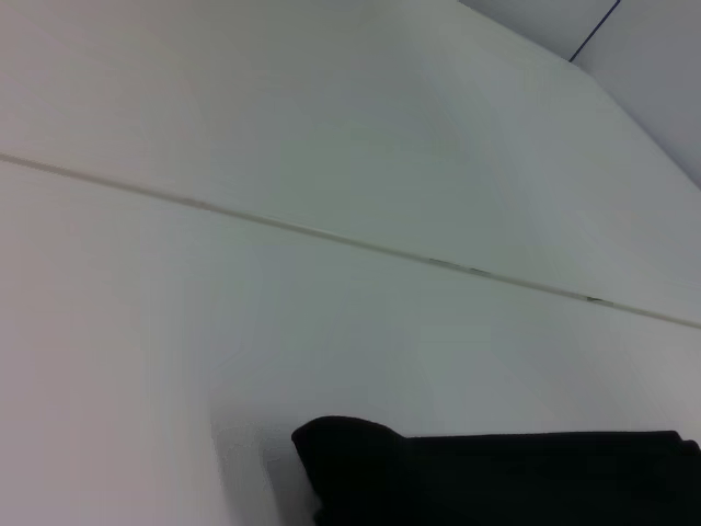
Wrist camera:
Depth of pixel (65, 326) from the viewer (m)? ~0.211 m
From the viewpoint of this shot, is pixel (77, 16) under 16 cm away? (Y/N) N
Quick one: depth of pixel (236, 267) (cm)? ~27.4 cm
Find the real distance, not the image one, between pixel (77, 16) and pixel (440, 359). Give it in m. ~0.256 m
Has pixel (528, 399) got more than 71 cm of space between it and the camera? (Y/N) N
